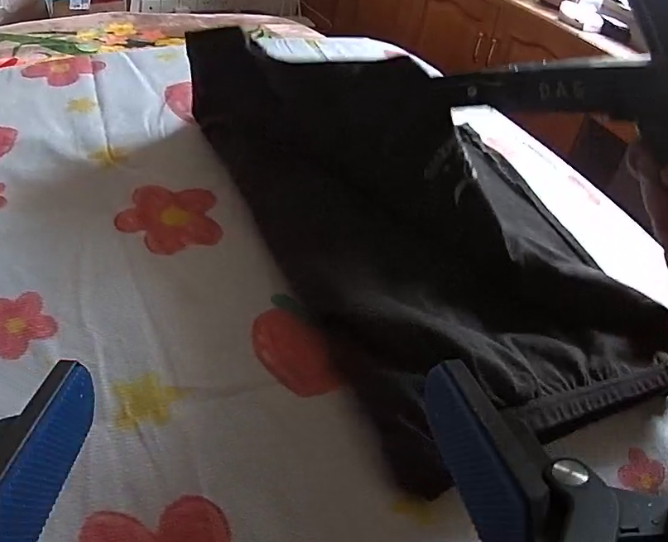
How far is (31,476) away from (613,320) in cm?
26.5

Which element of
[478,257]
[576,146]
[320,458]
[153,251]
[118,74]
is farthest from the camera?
[576,146]

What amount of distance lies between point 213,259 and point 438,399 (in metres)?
0.147

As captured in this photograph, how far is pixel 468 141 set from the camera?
371 millimetres

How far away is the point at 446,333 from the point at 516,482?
0.411 feet

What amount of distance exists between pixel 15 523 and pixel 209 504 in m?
0.091

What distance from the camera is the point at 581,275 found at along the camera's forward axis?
24.6 cm

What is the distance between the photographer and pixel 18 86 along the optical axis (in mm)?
305

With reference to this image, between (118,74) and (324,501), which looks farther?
(118,74)

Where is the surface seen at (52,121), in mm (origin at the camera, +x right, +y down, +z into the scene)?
(-178, -95, 282)

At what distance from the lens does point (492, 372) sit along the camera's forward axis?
0.198m

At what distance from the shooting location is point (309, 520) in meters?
0.153

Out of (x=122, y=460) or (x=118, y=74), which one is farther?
(x=118, y=74)

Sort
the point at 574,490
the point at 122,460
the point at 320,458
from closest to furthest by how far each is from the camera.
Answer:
the point at 574,490, the point at 122,460, the point at 320,458

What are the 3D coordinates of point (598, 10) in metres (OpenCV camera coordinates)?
(0.890, -0.807, 1.340)

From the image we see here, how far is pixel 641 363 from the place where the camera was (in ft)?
0.764

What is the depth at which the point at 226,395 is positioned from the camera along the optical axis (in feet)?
0.588

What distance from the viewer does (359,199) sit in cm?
26.3

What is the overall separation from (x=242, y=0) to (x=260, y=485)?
2.180 m

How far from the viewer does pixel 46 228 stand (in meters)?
0.215

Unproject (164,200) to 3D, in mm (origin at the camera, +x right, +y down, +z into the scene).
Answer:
(-86, -36, 249)

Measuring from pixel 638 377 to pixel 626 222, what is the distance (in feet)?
0.582

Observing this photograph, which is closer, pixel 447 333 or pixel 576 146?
pixel 447 333
